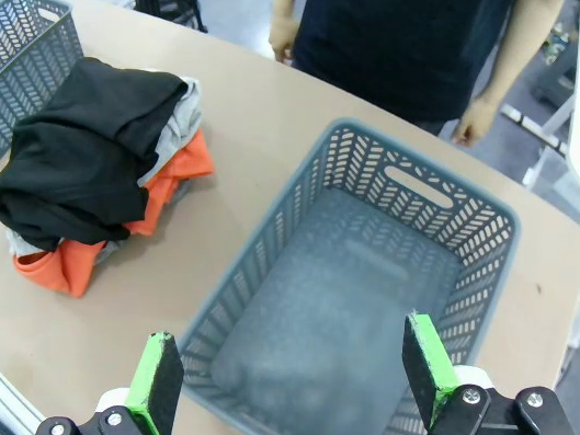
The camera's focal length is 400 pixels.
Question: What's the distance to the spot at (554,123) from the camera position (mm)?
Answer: Roughly 1584mm.

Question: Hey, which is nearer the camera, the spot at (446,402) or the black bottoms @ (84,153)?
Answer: The spot at (446,402).

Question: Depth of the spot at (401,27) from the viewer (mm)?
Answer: Roughly 527mm.

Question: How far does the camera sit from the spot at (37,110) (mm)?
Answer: Roughly 540mm.

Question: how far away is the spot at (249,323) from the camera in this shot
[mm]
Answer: Roughly 427mm.

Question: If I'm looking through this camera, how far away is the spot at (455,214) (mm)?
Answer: Roughly 410mm.

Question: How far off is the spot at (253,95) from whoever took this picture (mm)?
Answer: Roughly 567mm.

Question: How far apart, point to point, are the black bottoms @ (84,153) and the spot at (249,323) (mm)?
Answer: Roughly 249mm.

